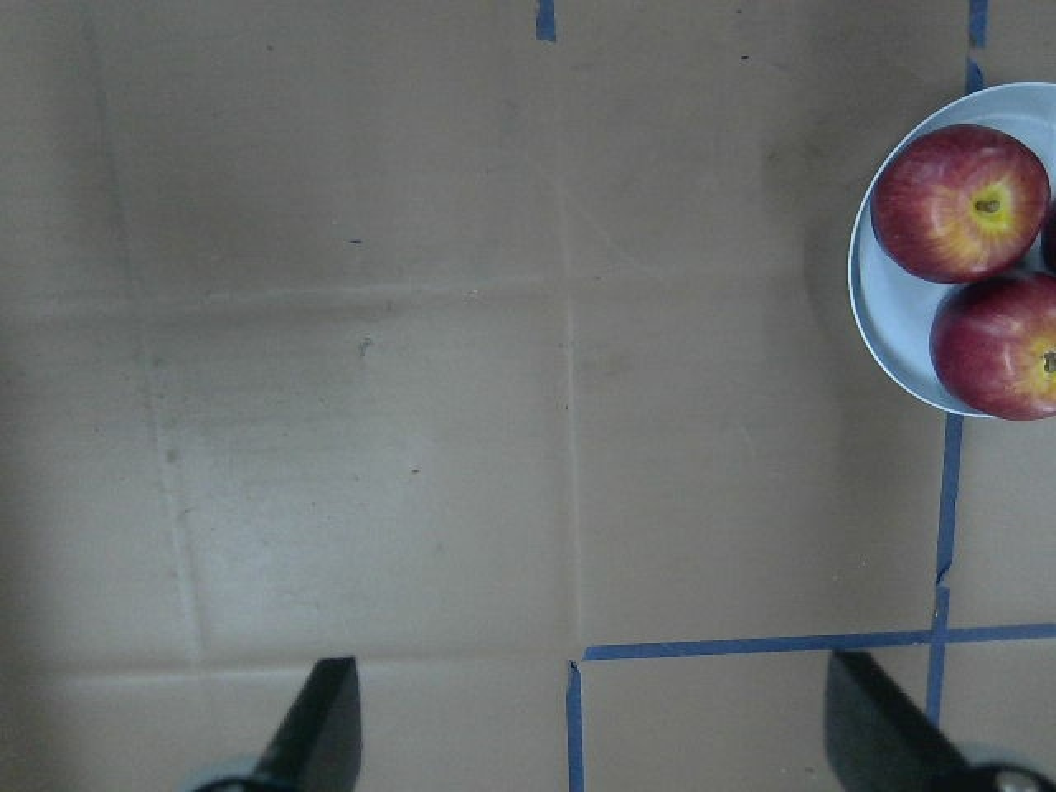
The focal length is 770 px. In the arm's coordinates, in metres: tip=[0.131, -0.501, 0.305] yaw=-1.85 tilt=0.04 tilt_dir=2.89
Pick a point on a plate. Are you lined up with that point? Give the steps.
Plate: at (893, 304)
Going straight down, the gripper lands at: (554, 422)
Offset right in the image ≈ 0.193 m
Offset up in the image ≈ 0.066 m
Image right, in the arm's axes = (cos(yaw), sin(yaw)) = (cos(-1.85), sin(-1.85)) = (-0.276, -0.961)
Image up, in the arm's axes = (-sin(yaw), cos(yaw)) = (0.961, -0.276)
Move = offset right * image right + offset up * image up = 0.193 * (-0.276, -0.961) + 0.066 * (0.961, -0.276) = (0.010, -0.204) m
Target = tip + move = (0.131, -0.501) + (0.010, -0.204) = (0.141, -0.705) m
Distance to move = sqrt(0.010^2 + (-0.204)^2) = 0.204 m
Lined up (within 0.02 m)? 0.204 >= 0.02, so no
